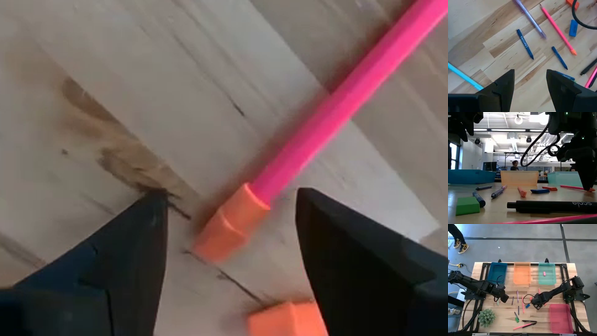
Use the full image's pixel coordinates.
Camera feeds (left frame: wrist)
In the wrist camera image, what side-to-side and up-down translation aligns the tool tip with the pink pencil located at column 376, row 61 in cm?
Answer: Right: 3 centimetres / up: 4 centimetres.
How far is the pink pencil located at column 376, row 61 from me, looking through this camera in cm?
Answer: 10 centimetres.
